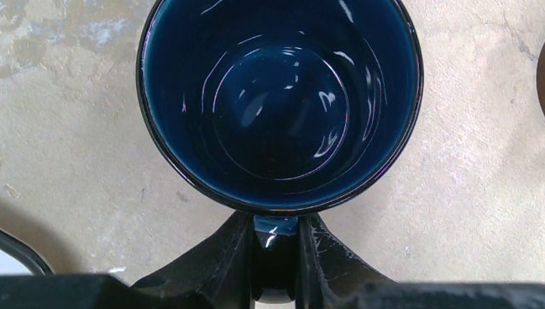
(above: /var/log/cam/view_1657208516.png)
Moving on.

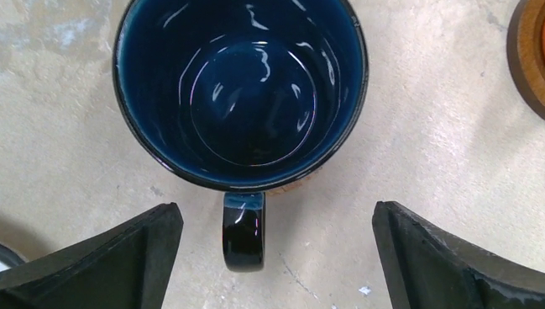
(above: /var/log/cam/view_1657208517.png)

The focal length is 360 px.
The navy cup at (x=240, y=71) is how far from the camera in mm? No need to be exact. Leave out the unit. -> 180
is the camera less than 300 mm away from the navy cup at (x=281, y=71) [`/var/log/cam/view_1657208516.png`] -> yes
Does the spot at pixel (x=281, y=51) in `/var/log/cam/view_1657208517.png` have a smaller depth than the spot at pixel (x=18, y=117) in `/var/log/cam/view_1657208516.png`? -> yes
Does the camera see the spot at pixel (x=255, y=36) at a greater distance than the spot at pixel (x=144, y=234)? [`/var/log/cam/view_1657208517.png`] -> yes
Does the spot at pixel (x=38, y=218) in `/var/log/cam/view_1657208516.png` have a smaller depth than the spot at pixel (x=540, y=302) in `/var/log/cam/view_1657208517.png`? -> no
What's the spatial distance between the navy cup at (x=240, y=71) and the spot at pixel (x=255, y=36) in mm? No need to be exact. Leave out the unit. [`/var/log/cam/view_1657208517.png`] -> 18
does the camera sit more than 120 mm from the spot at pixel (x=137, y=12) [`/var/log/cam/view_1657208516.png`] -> yes
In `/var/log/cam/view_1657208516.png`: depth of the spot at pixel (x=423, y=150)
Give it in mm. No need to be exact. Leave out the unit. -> 216
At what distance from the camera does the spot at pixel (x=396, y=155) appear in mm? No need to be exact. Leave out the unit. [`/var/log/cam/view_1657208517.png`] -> 217
